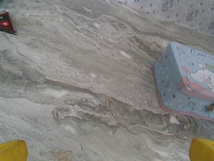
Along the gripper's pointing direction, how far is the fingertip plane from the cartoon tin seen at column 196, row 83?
~190 millimetres
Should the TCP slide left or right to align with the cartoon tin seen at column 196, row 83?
right
